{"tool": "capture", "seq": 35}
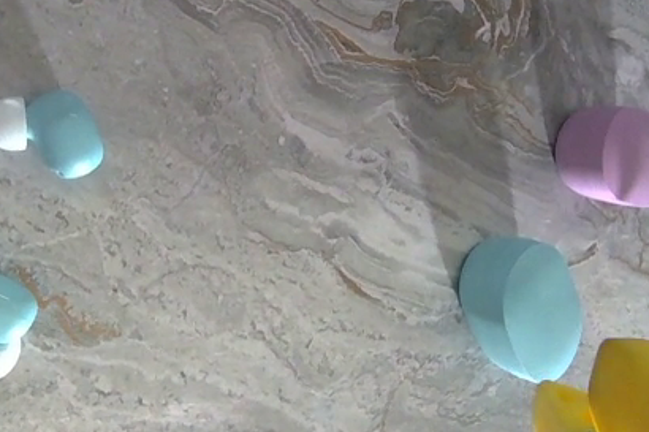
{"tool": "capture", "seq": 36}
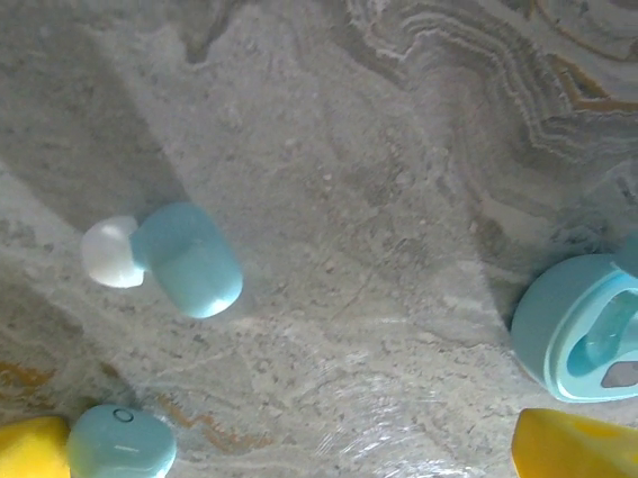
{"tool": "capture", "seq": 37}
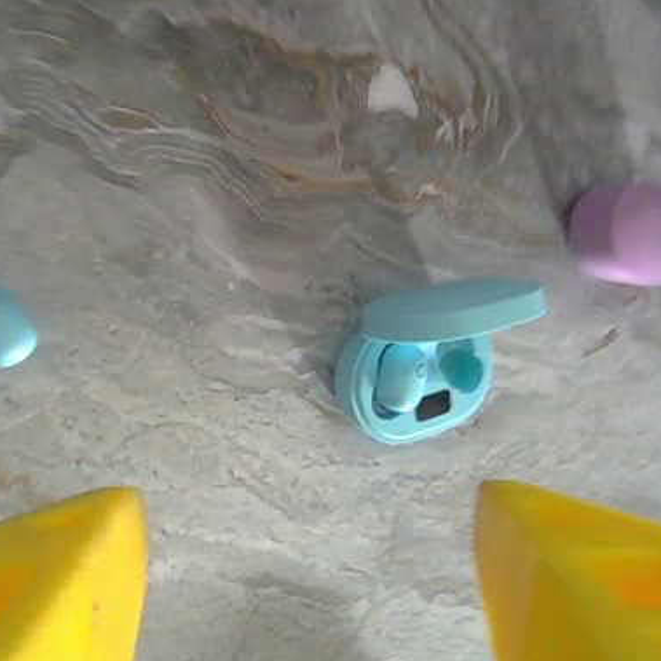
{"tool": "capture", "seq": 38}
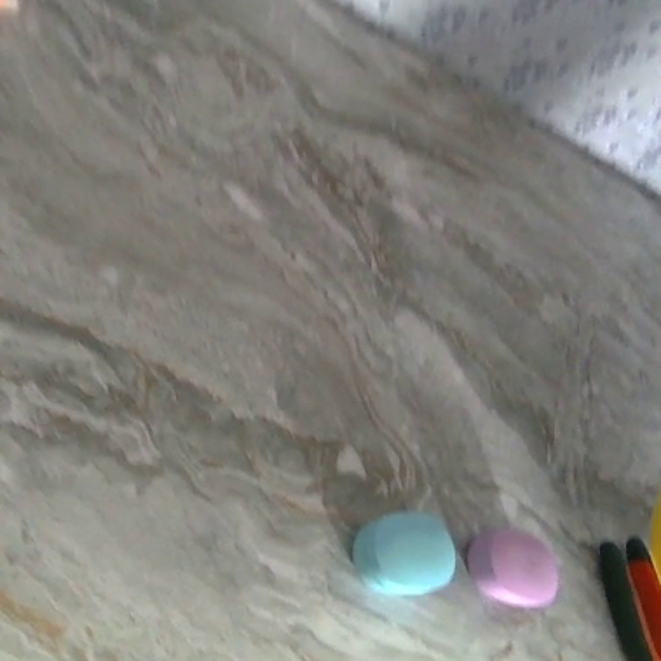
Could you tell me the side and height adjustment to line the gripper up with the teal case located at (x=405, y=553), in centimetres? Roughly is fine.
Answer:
6 centimetres to the right, 23 centimetres down
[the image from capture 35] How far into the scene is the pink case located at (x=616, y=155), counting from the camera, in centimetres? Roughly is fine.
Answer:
25 centimetres
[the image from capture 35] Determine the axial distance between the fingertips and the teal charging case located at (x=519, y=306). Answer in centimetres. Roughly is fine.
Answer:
11 centimetres
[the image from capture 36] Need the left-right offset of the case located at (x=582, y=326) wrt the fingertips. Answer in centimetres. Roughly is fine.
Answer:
7 centimetres to the right
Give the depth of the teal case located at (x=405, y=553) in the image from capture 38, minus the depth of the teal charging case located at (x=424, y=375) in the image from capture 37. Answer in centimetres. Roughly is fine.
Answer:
15 centimetres
